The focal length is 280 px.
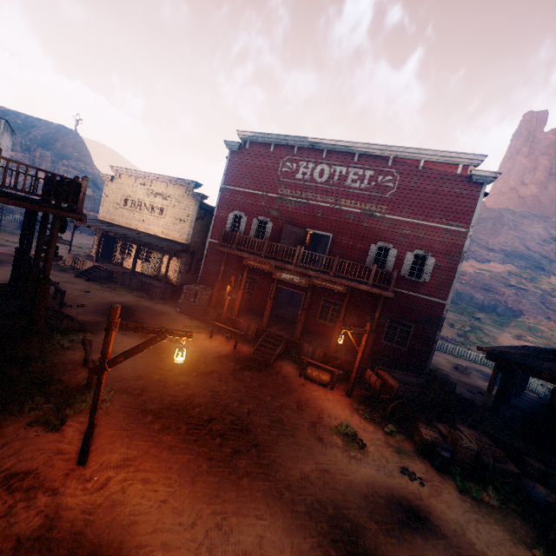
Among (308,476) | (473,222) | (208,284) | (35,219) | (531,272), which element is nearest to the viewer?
(308,476)

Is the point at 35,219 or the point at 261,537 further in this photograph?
the point at 35,219

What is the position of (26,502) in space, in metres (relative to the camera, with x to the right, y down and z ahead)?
(-4.29, 3.83, 4.74)

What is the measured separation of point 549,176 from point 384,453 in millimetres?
96843

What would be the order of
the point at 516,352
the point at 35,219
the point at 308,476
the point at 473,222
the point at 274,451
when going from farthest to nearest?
the point at 473,222
the point at 35,219
the point at 516,352
the point at 274,451
the point at 308,476

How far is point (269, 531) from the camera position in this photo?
5363 millimetres

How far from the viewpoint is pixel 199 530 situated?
502cm

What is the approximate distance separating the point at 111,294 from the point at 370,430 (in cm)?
1692

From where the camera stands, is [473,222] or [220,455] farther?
[473,222]

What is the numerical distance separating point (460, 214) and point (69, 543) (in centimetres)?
1856

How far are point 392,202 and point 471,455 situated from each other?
12488mm

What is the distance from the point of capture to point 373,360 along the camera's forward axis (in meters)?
16.5

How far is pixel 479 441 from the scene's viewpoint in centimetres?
937

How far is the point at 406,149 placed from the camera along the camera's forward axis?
15719mm

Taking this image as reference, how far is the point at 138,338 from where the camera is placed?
12453mm

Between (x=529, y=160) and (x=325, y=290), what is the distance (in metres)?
93.2

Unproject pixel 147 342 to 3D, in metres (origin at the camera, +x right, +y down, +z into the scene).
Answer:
(-2.64, 1.31, 5.61)

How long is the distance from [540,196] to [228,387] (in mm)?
96084

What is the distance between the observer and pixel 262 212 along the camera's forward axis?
1908cm

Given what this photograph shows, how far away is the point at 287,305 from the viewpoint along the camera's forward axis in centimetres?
2552

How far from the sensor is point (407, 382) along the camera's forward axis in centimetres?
1220

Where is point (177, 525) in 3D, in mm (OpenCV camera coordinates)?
(-1816, 4473, 5031)

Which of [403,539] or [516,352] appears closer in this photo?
[403,539]
